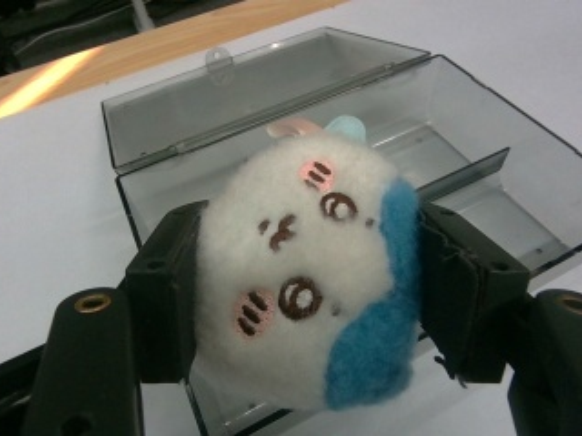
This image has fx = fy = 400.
Prompt: Is the plush toy near (308, 273) at a shallower depth than the box near (524, 193)? True or false?
Response: True.

Prompt: How far off is point (466, 375) from whoever took this picture?
Response: About 7.2 cm.

Prompt: Which one's further back, point (173, 99) or point (499, 144)?
Response: Point (173, 99), it's more distant.

Prompt: Need depth of point (515, 166) from the camera.
Response: Roughly 20.2 cm.

Prompt: Note to self: check how much farther point (46, 80) is from the camera than point (219, 324).
Response: 26.4 cm behind.

Prompt: Depth estimate for point (217, 224), please.
Response: Close to 7.7 cm.

Prompt: Estimate, in the real 3D scene, the distance from the box near (524, 193) to point (219, 324).
Response: Just about 18.8 cm.

